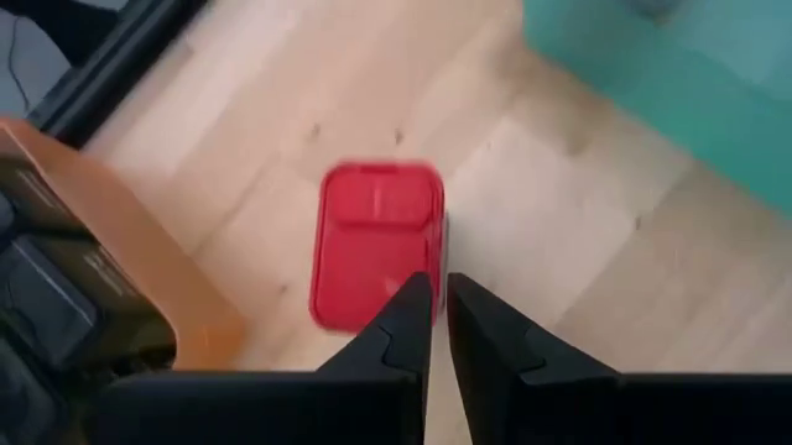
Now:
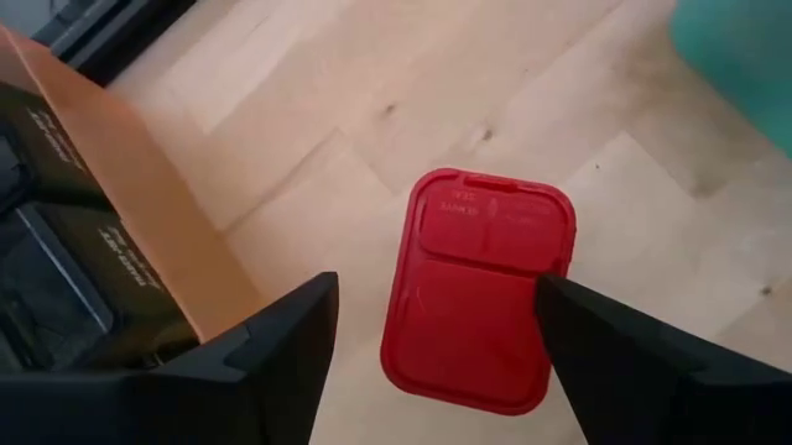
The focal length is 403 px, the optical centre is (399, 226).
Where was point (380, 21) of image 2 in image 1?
[300, 64]
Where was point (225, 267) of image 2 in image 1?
[195, 281]
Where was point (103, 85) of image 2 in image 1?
[78, 148]
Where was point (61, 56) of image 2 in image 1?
[41, 128]
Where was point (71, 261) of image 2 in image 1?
[59, 276]
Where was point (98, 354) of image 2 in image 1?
[87, 345]
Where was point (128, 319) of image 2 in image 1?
[109, 314]
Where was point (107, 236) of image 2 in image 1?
[89, 259]
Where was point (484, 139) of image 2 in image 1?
[397, 142]
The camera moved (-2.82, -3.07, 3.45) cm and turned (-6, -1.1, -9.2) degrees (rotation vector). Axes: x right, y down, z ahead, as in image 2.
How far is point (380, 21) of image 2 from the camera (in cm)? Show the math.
Same point in image 1: (300, 64)
Lens distortion: small
Without the rotation = (300, 64) rotated by (6, 1.1, 9.2) degrees = (335, -1)
Disparity in x = 335 − 380 = -45 px
Pixels from centre = 335 − 399 = -64 px
Depth = (focal length × move right − pixels from centre × move ahead) / disparity = (403 × (-2.82) − (-64) × 3.45) / (-45) = (-1136.46 − (-220.8)) / (-45) = -915.66 / (-45) = 20.3 cm
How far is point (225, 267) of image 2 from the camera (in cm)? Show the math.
Same point in image 1: (195, 281)
Lens distortion: small
Without the rotation = (195, 281) rotated by (6, 1.1, 9.2) degrees = (203, 206)
Disparity in y = 206 − 267 = -61 px
Pixels from centre = 206 − 226 = -20 px
Depth = (focal length × move down − pixels from centre × move ahead) / disparity = (403 × (-3.07) − (-20) × 3.45) / (-61) = (-1237.21 − (-69)) / (-61) = -1168.21 / (-61) = 19.2 cm
